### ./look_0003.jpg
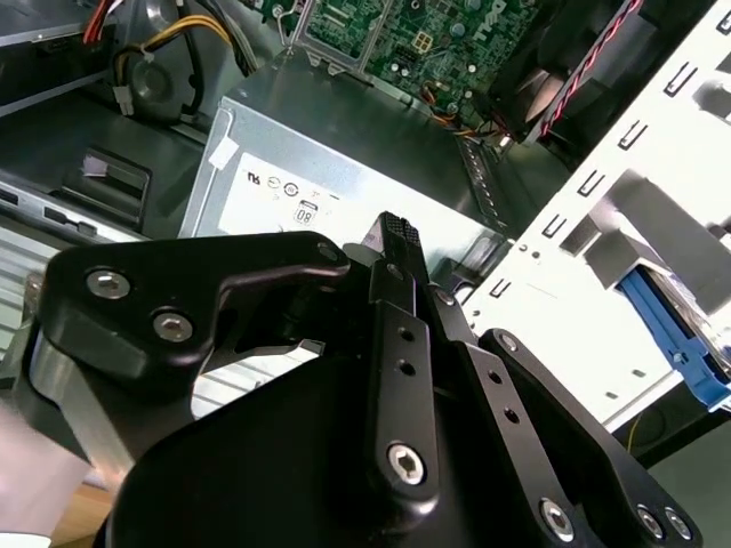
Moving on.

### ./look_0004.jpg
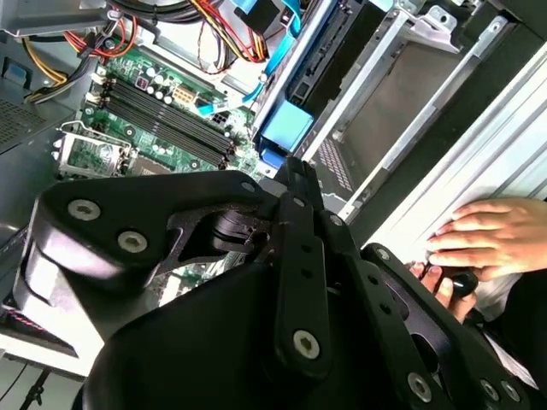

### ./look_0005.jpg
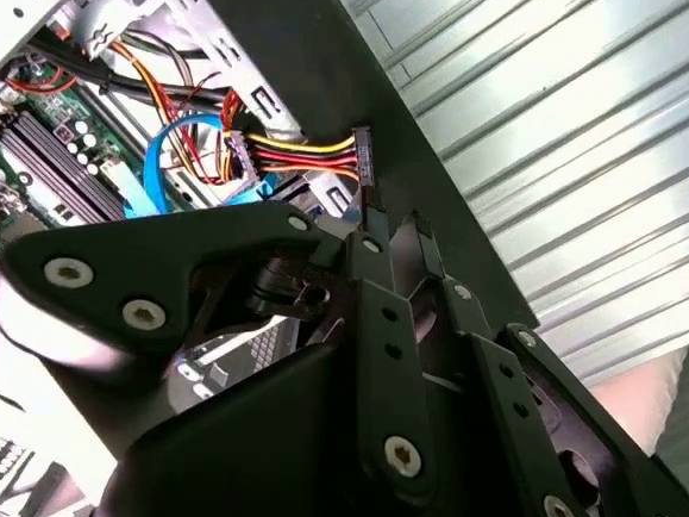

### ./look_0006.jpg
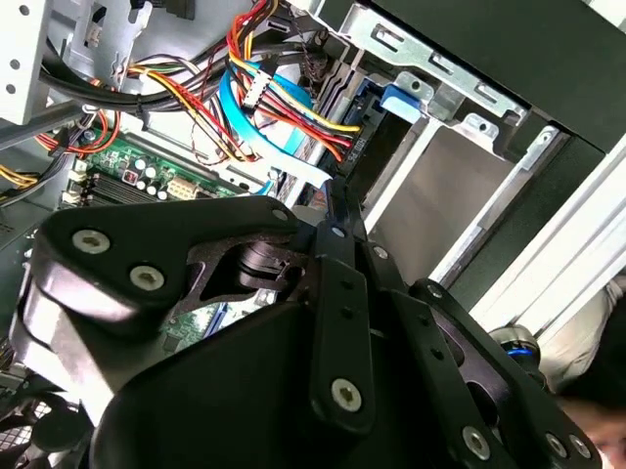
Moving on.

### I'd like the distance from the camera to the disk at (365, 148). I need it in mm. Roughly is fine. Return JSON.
{"value_mm": 166}

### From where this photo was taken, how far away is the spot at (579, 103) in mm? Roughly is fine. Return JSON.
{"value_mm": 150}

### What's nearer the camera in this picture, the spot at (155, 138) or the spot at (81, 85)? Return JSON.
{"value": "spot at (81, 85)"}

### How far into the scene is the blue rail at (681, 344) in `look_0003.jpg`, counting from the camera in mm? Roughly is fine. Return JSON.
{"value_mm": 290}

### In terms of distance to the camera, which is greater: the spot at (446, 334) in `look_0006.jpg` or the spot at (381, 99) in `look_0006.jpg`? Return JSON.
{"value": "spot at (381, 99) in `look_0006.jpg`"}

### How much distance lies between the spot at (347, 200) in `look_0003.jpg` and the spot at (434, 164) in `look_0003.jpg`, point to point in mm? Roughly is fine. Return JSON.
{"value_mm": 64}

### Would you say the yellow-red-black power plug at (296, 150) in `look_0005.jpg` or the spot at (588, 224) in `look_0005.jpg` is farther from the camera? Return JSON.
{"value": "spot at (588, 224) in `look_0005.jpg`"}

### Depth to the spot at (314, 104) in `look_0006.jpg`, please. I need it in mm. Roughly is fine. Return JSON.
{"value_mm": 267}

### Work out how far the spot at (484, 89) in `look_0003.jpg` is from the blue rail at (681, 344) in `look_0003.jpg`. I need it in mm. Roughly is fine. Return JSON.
{"value_mm": 212}

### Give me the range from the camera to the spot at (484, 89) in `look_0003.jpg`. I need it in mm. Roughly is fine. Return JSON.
{"value_mm": 305}

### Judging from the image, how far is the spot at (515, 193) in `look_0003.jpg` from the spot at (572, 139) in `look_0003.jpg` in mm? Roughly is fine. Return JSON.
{"value_mm": 69}

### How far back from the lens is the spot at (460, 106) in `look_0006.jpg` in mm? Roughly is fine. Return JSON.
{"value_mm": 171}

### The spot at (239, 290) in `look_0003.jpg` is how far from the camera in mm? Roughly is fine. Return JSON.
{"value_mm": 91}

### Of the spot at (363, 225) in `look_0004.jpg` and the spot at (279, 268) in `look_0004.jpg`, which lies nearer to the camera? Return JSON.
{"value": "spot at (279, 268) in `look_0004.jpg`"}

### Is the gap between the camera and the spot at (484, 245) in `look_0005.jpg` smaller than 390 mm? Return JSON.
{"value": true}

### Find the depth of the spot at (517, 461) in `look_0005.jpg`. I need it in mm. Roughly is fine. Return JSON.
{"value_mm": 72}

